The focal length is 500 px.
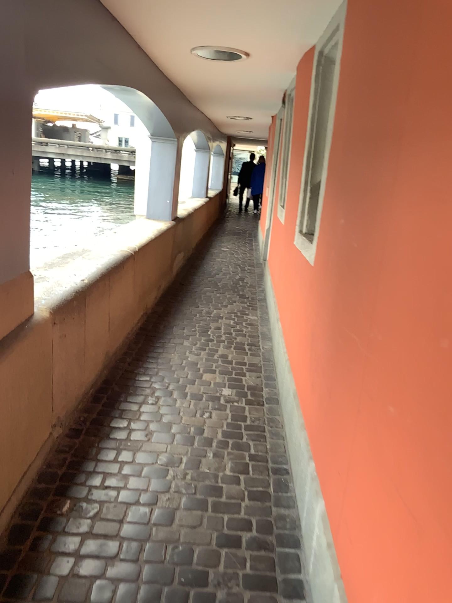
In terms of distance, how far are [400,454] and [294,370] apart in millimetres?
1374

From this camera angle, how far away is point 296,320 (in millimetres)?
2520

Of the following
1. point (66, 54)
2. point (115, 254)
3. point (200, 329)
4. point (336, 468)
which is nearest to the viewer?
point (336, 468)

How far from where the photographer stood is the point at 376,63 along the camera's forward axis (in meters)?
1.43

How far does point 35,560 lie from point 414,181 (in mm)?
1668

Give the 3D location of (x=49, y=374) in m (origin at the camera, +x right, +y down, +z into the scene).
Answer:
(-0.77, 0.35, 2.20)

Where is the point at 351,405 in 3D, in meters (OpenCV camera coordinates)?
(0.35, 0.31, 1.40)

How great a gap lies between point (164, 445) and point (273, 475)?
54 cm

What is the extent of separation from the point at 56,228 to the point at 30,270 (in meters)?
1.46

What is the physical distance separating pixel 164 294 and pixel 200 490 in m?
2.96

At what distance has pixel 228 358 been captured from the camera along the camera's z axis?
3.54 m

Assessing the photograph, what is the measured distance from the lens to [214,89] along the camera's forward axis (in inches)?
181

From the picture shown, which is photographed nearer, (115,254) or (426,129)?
(426,129)

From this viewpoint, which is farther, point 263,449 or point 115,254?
point 115,254

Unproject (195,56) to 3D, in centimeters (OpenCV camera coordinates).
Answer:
(-20, -164, 346)

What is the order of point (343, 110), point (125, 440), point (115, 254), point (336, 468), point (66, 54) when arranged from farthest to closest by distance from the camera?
point (115, 254)
point (125, 440)
point (66, 54)
point (343, 110)
point (336, 468)

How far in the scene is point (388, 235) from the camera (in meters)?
1.19

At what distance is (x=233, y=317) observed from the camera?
4.41 meters

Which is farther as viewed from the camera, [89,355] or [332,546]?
[89,355]

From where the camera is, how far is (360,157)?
1551 mm

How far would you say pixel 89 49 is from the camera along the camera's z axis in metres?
2.40

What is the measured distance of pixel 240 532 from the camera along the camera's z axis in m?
1.91

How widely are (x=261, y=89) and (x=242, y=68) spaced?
3.10ft
